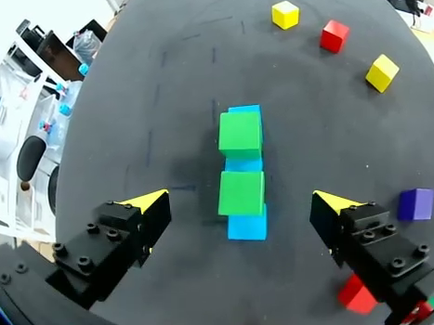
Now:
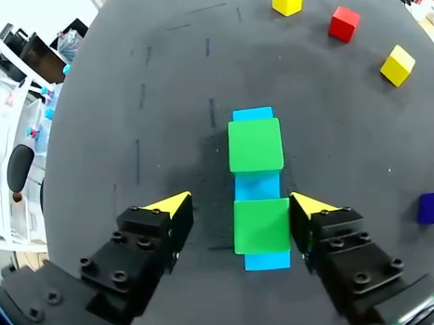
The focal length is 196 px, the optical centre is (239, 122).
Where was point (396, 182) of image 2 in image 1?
[375, 179]
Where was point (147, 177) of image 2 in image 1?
[155, 162]
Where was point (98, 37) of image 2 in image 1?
[116, 42]
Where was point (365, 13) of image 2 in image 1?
[359, 25]
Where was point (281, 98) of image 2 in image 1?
[273, 101]
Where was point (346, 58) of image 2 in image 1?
[334, 67]
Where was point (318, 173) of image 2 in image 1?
[300, 164]
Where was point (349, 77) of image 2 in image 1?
[336, 84]
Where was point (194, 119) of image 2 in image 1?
[199, 115]
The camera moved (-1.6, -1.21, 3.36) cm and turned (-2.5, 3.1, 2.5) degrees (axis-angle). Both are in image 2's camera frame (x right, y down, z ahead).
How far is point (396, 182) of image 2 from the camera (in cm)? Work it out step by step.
Same point in image 1: (375, 179)
Lens distortion: too large to triangulate
Depth ~ 13.5 cm
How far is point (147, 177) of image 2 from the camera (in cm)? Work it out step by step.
Same point in image 1: (155, 162)
Lens distortion: too large to triangulate
Depth ~ 16.9 cm
